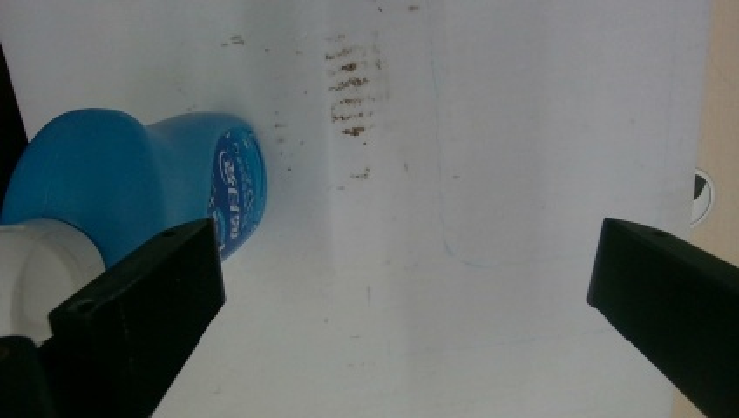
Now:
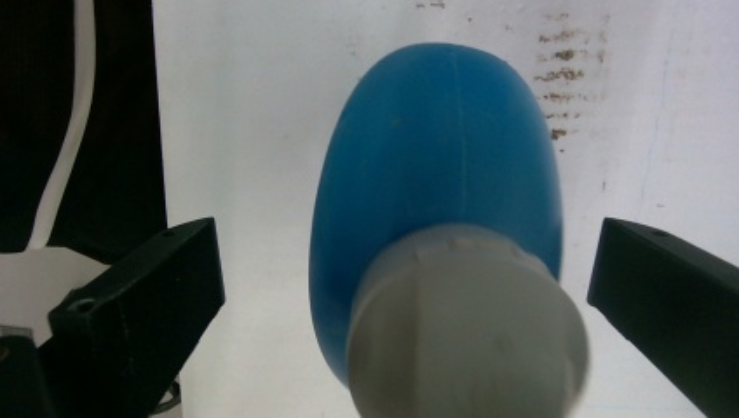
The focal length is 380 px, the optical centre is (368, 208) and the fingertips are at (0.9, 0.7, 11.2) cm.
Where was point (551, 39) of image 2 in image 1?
[335, 56]
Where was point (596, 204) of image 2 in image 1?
[403, 183]
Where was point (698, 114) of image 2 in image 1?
[467, 99]
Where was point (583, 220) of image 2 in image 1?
[395, 197]
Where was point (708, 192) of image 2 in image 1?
[492, 161]
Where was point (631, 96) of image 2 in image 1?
[411, 92]
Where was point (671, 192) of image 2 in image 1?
[462, 164]
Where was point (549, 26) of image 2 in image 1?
[331, 47]
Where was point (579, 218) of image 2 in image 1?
[391, 196]
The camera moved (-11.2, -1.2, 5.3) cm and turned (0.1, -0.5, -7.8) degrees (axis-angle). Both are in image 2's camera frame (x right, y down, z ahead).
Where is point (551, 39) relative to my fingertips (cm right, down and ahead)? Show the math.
In image 1: (335, 56)
Lens distortion: small
Without the rotation = (335, 56) rotated by (-0.1, 0.5, 7.8) degrees = (359, 54)
Parallax in x = 359 - 551 = -192 px
Pixels from centre = 359 - 368 = -9 px
Depth = (focal length · move right - pixels from centre · move ahead) / parallax = (380 · (-11.2) - (-9) · 5.3) / (-192) = (-4256 - (-47.7)) / (-192) = -4208.3 / (-192) = 21.9 cm
Right of the camera ≈ 10.6 cm
Down from the camera ≈ -9.9 cm
From the fingertips = (right, down, depth) - fingertips = (10.6, -9.9, 21.9) - (0.9, 0.7, 11.2) = (9.7, -10.6, 10.7) cm
Is that point where the fingertips would close? no
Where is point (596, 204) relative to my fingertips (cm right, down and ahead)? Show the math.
In image 1: (403, 183)
Lens distortion: small
Without the rotation = (403, 183) rotated by (-0.1, 0.5, 7.8) degrees = (409, 189)
Parallax in x = 409 - 596 = -187 px
Pixels from centre = 409 - 368 = 41 px
Depth = (focal length · move right - pixels from centre · move ahead) / parallax = (380 · (-11.2) - 41 · 5.3) / (-187) = (-4256 - 217.3) / (-187) = -4473.3 / (-187) = 23.9 cm
Right of the camera = (x - centre x) · depth / focal length = (596 - 368) · 23.9 / 380 = 14.3 cm
Down from the camera = (y - centre y) · depth / focal length = (204 - 208) · 23.9 / 380 = -0.3 cm
From the fingertips = (right, down, depth) - fingertips = (14.3, -0.3, 23.9) - (0.9, 0.7, 11.2) = (13.4, -1.0, 12.7) cm
Is that point where the fingertips would close? no
